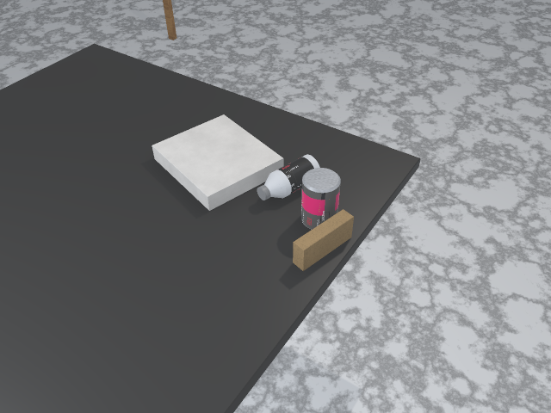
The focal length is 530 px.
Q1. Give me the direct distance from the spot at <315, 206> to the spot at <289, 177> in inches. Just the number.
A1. 4.6

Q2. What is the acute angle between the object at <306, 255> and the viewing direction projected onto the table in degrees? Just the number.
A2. 50

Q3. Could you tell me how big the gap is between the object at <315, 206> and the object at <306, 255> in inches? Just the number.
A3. 0.6

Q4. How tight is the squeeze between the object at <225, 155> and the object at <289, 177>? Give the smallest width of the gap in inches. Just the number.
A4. 1.0

